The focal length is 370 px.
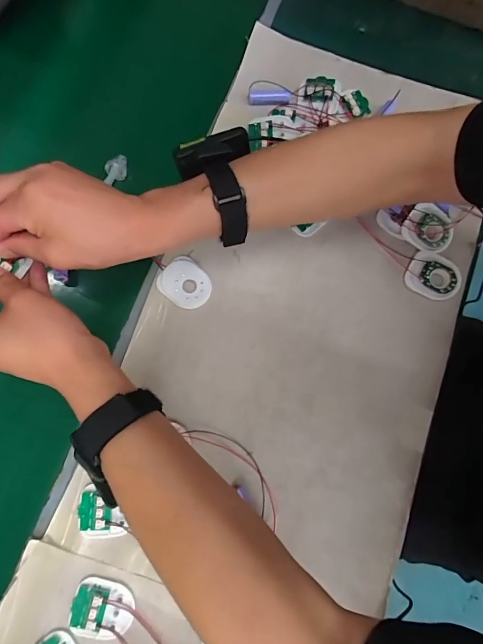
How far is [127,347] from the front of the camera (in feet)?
1.287

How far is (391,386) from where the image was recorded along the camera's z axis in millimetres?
401

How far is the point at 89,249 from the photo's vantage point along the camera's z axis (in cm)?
28.5

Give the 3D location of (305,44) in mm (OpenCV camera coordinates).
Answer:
(81, -353, 473)

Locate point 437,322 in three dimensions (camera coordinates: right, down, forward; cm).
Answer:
(21.8, 0.0, 41.5)

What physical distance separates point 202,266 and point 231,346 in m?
0.094

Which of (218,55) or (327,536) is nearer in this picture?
(327,536)

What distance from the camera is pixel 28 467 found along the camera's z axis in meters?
0.519

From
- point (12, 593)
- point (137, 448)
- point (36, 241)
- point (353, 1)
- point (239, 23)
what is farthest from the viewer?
point (239, 23)

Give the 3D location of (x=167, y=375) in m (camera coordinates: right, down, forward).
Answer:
(-0.078, 0.056, 0.391)

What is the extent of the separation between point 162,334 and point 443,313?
312mm

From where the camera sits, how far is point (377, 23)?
19.19 inches

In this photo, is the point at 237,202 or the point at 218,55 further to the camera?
the point at 218,55

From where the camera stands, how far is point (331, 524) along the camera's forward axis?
37.5cm

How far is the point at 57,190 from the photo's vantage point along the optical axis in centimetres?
26.5

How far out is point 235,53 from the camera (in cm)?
80.9

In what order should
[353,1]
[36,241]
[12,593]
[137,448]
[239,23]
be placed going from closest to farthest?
[137,448] → [36,241] → [12,593] → [353,1] → [239,23]

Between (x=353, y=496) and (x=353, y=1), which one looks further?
(x=353, y=1)

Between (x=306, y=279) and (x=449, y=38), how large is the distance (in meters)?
0.381

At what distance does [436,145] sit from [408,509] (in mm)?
338

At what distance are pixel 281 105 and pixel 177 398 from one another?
36.4 centimetres

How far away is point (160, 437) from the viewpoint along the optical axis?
259 mm

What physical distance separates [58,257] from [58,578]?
30.4 centimetres
